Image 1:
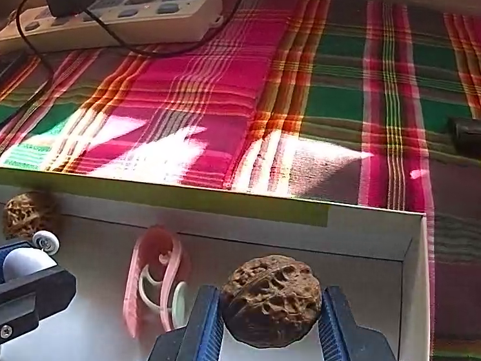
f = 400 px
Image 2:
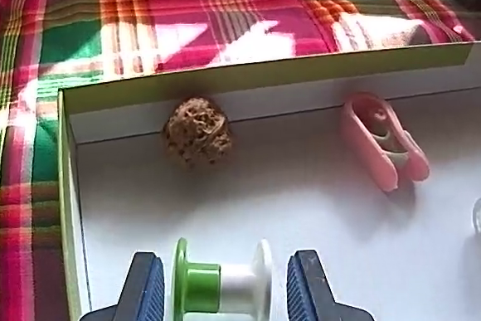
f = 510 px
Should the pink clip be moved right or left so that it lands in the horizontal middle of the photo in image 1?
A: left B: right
B

